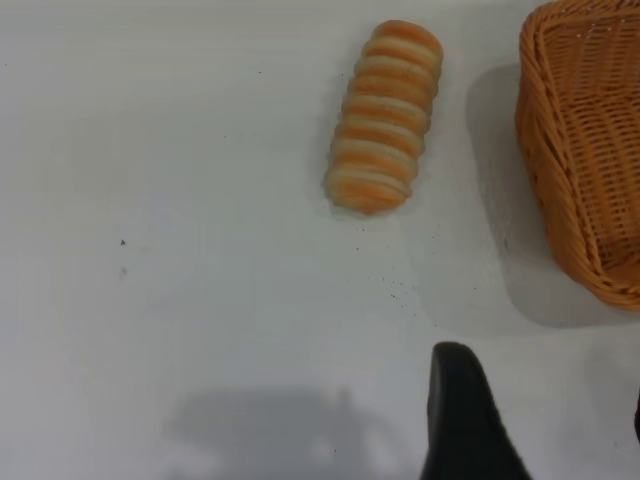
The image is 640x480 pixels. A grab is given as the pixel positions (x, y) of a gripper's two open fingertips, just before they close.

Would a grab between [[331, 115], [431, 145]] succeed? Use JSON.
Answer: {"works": true}

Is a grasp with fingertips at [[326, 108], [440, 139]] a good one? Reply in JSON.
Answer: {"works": true}

